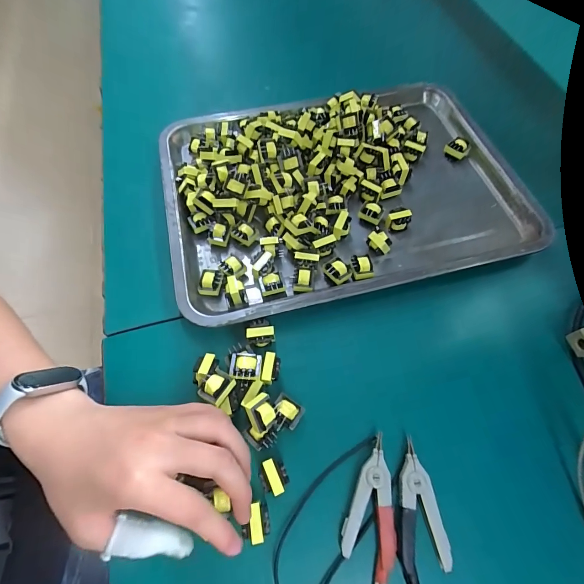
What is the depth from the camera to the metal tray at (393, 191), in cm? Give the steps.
Edge pixels: (173, 285), (545, 211)
Actual span across the view ≈ 42.6 cm
Span in the image = √((545 − 173)² + (285 − 211)²) = 379 px
Focal length ≈ 340 px
Depth = focal length × actual span / span in the image = 340 × 42.6 / 379 = 38.2 cm
